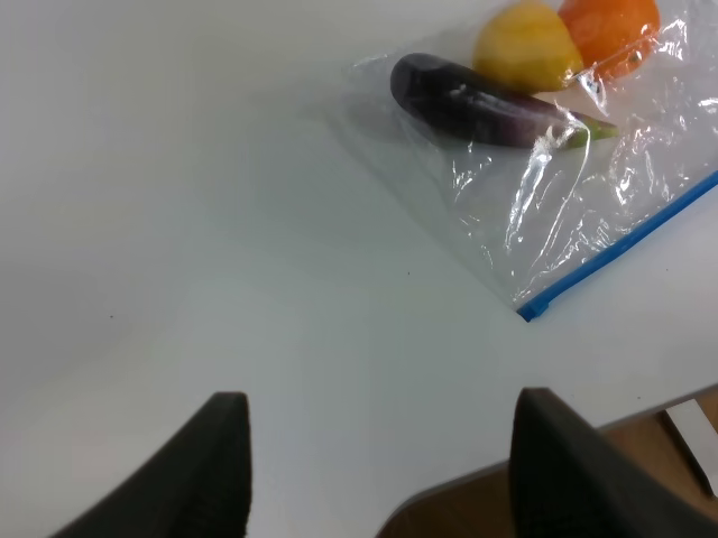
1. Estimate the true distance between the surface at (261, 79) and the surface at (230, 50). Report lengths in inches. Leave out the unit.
1.6
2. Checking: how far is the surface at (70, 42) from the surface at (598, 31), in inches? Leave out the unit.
16.3
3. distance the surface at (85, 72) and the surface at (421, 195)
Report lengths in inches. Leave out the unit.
11.0
